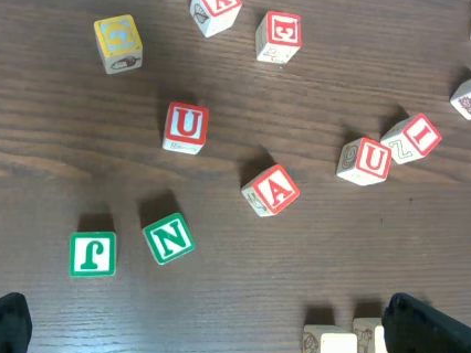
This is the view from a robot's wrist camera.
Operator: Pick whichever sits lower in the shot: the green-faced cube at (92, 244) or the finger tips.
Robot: The finger tips.
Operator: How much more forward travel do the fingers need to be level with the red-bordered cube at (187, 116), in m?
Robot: 0.200
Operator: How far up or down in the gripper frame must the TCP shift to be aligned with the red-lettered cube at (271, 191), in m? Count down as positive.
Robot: 0.053
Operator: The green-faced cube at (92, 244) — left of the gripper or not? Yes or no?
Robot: Yes.
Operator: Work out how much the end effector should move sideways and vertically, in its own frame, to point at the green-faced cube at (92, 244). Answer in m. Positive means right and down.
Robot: [-0.077, 0.073]
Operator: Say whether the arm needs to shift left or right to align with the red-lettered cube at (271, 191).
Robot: right
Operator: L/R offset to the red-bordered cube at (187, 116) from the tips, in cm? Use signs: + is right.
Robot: -1.2
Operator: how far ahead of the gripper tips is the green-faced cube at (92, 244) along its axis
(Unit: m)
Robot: 0.135
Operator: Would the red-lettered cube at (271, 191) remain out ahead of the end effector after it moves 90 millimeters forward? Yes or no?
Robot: Yes.
